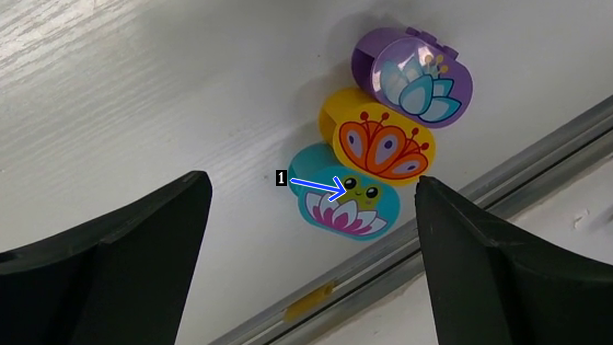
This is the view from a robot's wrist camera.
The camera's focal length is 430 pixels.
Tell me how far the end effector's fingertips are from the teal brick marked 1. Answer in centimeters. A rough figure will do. The fingertips are 9 centimeters from the teal brick marked 1.
